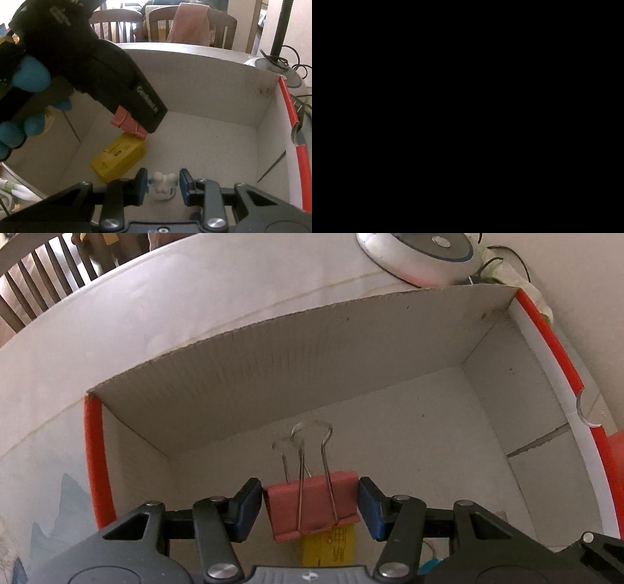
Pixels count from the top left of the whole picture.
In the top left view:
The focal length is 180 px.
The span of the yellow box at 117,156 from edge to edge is 4 cm.
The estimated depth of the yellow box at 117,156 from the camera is 21 cm.
